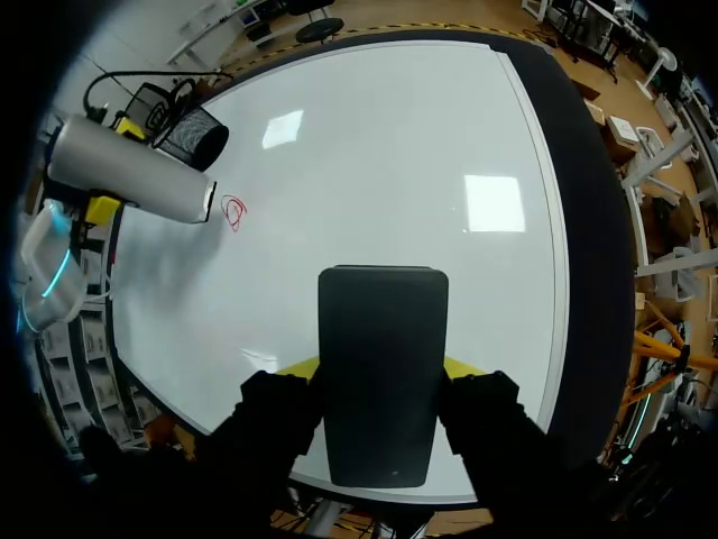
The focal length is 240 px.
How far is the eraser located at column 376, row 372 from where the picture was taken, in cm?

Relative to the camera, the eraser located at column 376, row 372 sits at a depth of 8.5cm.

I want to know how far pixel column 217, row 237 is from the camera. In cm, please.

From the lens, pixel column 217, row 237 is about 23.5cm away.

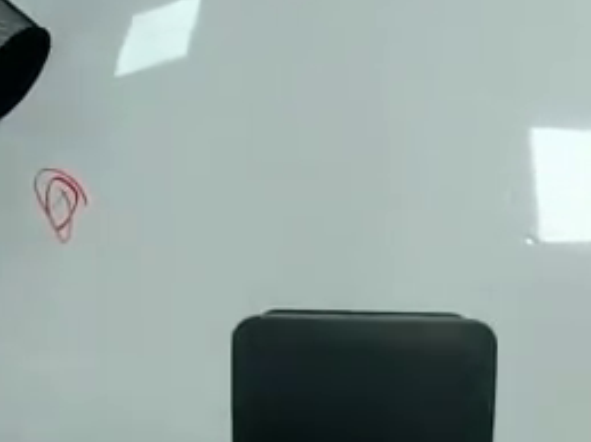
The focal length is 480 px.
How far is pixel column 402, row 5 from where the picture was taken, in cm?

Relative to the camera, pixel column 402, row 5 sits at a depth of 23.2cm.

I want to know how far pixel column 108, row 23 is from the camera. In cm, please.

From the lens, pixel column 108, row 23 is about 29.9cm away.

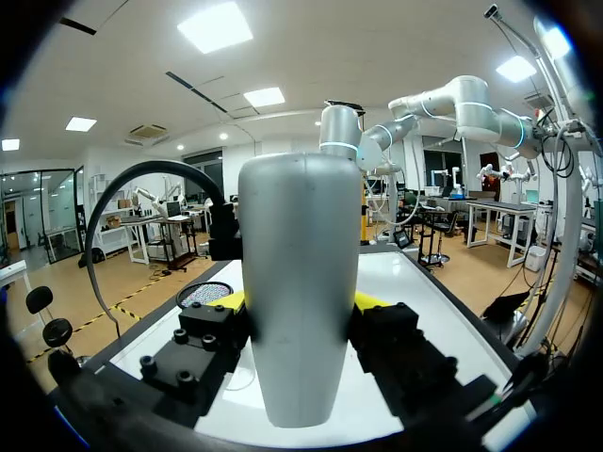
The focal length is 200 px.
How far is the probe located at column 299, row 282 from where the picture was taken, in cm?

Relative to the camera, the probe located at column 299, row 282 sits at a depth of 7.3cm.

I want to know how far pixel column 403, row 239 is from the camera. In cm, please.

From the lens, pixel column 403, row 239 is about 203.2cm away.

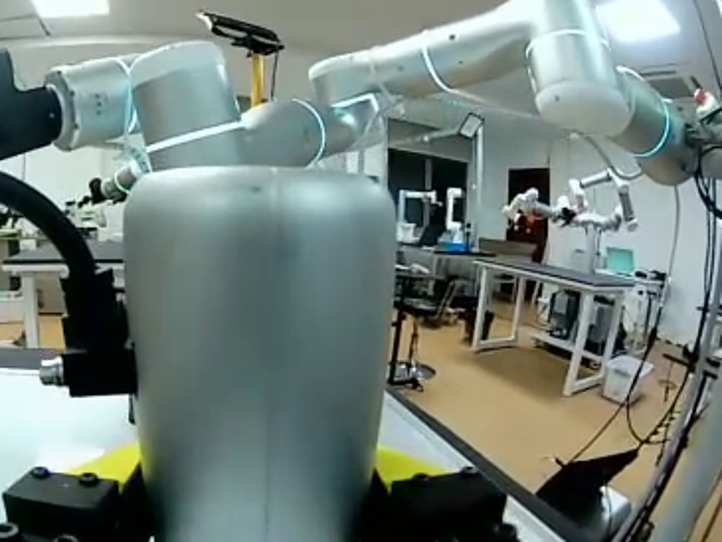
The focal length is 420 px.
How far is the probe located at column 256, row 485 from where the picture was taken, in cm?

Relative to the camera, the probe located at column 256, row 485 sits at a depth of 6.8cm.

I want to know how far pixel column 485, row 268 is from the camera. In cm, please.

From the lens, pixel column 485, row 268 is about 334.4cm away.

